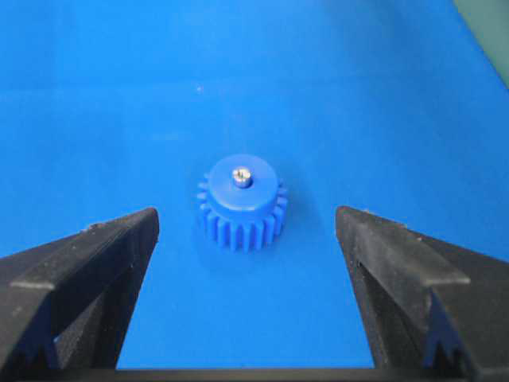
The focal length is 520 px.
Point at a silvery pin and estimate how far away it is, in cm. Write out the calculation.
Position in the image: (240, 176)
Opposite edges: (242, 166), (242, 188)
Size in the image = 188 − 166 = 22 px
Actual size ≈ 1.6 cm
Depth = focal length × actual size / size in the image = 520 × 1.6 / 22 = 37.8 cm
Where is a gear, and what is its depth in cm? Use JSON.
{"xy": [242, 205], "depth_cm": 34.2}
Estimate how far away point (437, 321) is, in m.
0.088
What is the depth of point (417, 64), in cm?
50.1
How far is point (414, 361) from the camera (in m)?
0.115
